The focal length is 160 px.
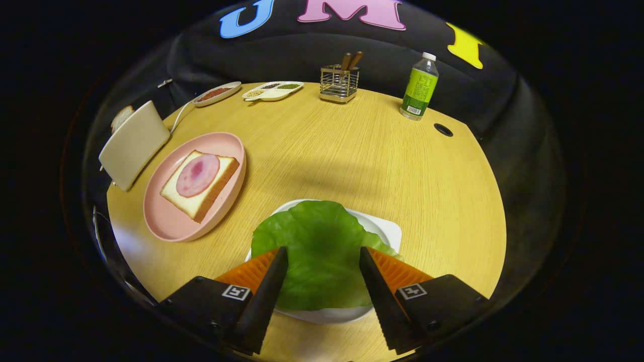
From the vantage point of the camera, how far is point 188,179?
177mm

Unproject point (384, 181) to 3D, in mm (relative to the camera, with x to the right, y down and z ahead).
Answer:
(81, -10, 219)

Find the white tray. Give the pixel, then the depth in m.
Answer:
[390,232], 0.158 m

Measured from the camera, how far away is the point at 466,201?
0.202m

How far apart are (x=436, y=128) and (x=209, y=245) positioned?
523 mm

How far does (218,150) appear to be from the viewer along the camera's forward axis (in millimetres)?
230

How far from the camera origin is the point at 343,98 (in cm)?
33.7

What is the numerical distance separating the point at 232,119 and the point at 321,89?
23.2 centimetres

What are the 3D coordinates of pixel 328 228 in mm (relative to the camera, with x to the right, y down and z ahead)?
(2, 43, 149)

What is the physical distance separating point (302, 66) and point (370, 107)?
376 mm

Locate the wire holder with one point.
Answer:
(339, 83)

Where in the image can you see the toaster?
(133, 143)

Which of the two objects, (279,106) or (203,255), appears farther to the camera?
(279,106)

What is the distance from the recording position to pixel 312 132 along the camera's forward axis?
278 mm

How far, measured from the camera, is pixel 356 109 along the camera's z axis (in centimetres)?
34.1

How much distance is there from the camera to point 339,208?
0.159 metres

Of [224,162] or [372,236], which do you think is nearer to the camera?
[372,236]

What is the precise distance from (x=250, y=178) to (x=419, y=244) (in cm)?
24.3

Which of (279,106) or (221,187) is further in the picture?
(279,106)

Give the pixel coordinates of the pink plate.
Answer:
(168, 226)

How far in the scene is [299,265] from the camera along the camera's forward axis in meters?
0.132
